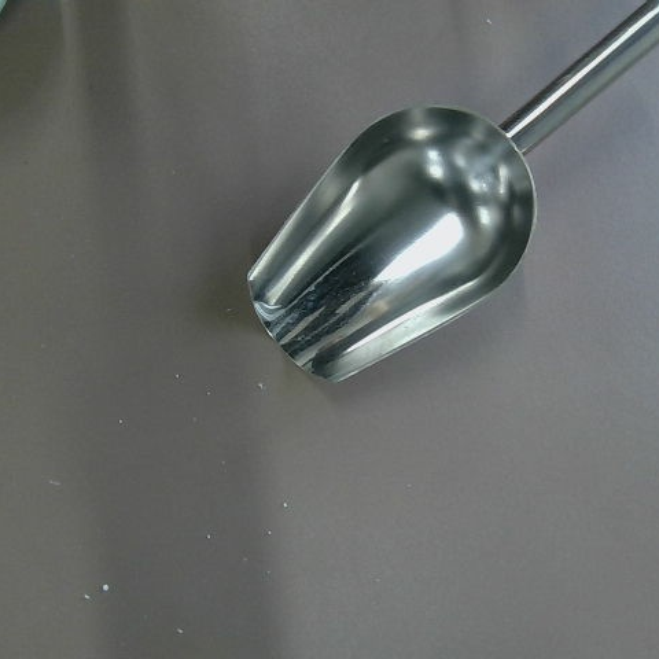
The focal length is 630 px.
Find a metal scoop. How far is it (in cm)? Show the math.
Position in the image: (390, 247)
Edges: (422, 107), (531, 230)
Apparent size = sqrt((531 - 422)^2 + (230 - 107)^2) = 164 px
True size: about 7.6 cm
Depth = focal length * true size / apparent size = 630 * 7.6 / 164 = 29.2 cm
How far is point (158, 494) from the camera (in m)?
0.33
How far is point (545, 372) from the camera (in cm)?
32.9
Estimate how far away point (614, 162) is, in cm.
33.0
